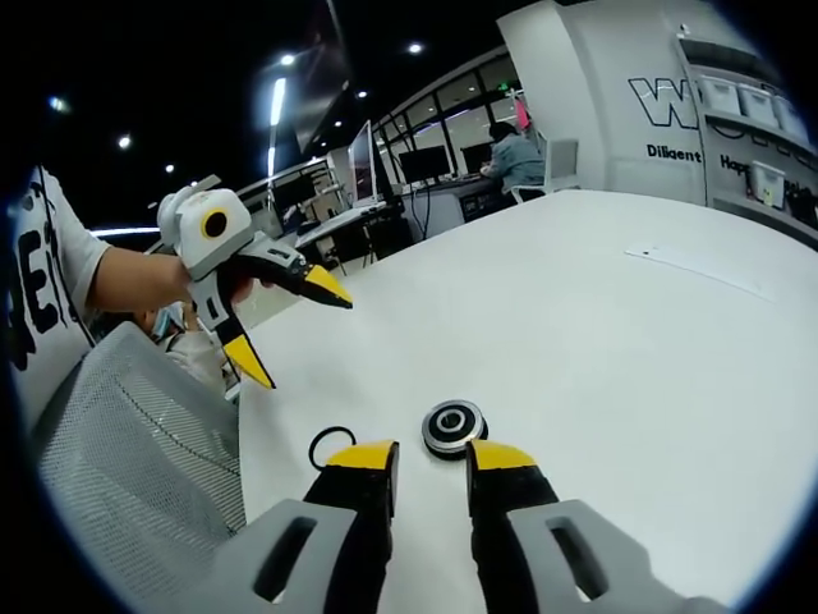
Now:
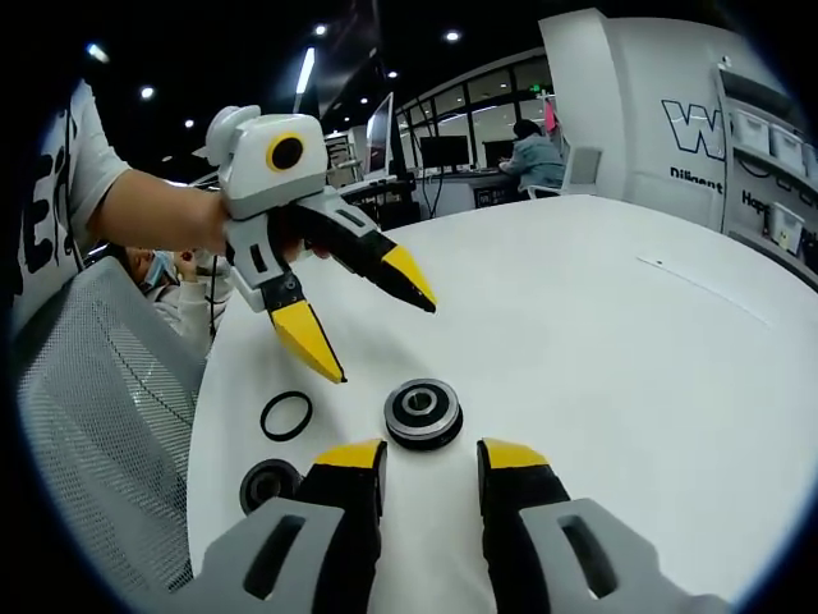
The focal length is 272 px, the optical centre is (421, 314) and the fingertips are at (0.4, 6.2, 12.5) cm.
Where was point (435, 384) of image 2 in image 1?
[461, 404]
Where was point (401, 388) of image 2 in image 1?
[434, 410]
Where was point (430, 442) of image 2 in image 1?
[461, 454]
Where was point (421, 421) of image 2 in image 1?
[453, 436]
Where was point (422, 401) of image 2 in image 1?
[452, 419]
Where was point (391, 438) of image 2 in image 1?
[429, 452]
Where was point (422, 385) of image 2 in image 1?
[451, 406]
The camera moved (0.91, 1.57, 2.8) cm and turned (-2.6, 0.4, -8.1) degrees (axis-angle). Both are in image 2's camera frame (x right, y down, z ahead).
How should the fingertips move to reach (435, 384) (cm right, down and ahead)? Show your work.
Same point in image 1: (461, 404)
Lens distortion: small
Corrected for the turn = (461, 404) rotated by (2.6, -0.4, 8.1) degrees = (446, 395)
Parallax in x = 446 - 435 = 11 px
Pixels from centre = 446 - 421 = 25 px
Depth = (focal length * move right - pixels from centre * move ahead) / parallax = (272 * 0.91 - 25 * 2.8) / 11 = (247.52 - 70) / 11 = 177.52 / 11 = 16.1 cm
Right of the camera = (x - centre x) * depth / focal length = (435 - 421) * 16.1 / 272 = 0.8 cm
Down from the camera = (y - centre y) * depth / focal length = (384 - 314) * 16.1 / 272 = 4.1 cm
From the fingertips = (right, down, depth) - fingertips = (0.8, 4.1, 16.1) - (0.4, 6.2, 12.5) = (0.4, -2.1, 3.6) cm
Would closing now pinch that exact spot? no
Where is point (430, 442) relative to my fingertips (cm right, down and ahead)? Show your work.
Same point in image 1: (461, 454)
Lens distortion: too large to triangulate
Depth by eye: about 12.9 cm
Right of the camera: about 0.5 cm
Down from the camera: about 6.6 cm
From the fingertips = (right, down, depth) - fingertips = (0.5, 6.6, 12.9) - (0.4, 6.2, 12.5) = (0.1, 0.4, 0.4) cm
Would closing now pinch that exact spot? yes
